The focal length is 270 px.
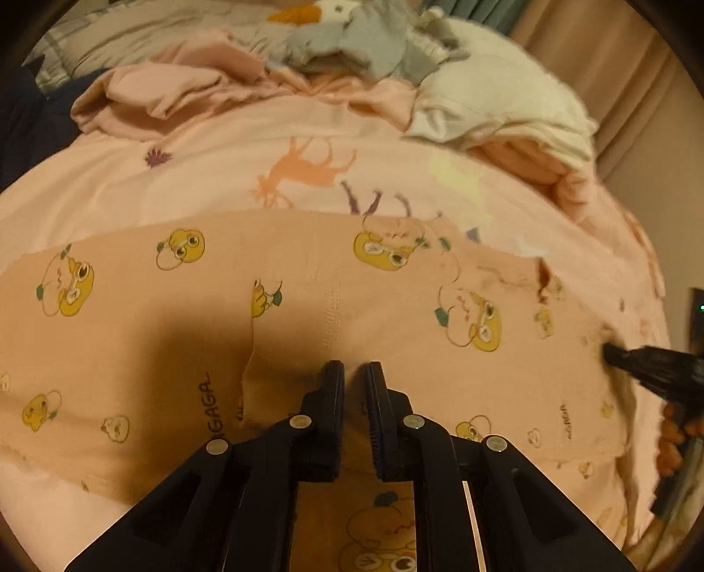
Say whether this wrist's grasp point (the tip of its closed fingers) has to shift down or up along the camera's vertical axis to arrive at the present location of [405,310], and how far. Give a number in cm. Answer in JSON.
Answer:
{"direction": "up", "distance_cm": 3.0}

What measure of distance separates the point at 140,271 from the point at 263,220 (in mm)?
71

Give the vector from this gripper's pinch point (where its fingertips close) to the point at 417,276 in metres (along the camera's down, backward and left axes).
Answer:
(-0.049, -0.023, -0.039)

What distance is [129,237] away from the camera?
10.7 centimetres

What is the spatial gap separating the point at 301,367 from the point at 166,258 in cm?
8.4

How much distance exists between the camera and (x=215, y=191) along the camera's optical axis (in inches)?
5.48

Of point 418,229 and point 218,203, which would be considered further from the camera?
point 418,229

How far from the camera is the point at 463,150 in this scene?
263 mm

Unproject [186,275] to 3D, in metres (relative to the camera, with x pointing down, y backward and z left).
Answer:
(-0.012, -0.110, 0.076)

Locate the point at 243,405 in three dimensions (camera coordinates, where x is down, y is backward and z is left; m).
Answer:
(0.039, -0.093, 0.040)

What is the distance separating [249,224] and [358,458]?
0.124 meters

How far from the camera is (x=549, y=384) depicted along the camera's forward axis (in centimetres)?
14.3

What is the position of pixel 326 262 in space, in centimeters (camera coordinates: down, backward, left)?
(-2.1, -14.0, 1.2)

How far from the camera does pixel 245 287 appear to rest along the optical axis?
0.386 feet

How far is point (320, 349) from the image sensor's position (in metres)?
0.115

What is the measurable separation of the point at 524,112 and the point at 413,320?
0.288 meters

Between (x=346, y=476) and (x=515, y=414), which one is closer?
(x=346, y=476)

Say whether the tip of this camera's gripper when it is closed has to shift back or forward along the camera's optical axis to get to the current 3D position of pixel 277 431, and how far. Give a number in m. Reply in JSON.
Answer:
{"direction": "back", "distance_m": 0.058}

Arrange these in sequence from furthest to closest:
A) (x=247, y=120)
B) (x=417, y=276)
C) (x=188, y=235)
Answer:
(x=247, y=120)
(x=417, y=276)
(x=188, y=235)

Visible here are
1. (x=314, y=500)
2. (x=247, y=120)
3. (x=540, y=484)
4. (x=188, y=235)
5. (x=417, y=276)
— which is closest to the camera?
(x=540, y=484)

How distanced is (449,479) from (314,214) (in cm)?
14.4

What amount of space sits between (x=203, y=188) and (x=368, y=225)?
0.346ft

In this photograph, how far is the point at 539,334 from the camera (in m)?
0.163

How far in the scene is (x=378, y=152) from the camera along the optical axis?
0.197m

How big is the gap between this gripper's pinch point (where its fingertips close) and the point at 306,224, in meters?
0.084

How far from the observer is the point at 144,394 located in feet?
0.260

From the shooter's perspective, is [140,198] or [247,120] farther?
[247,120]
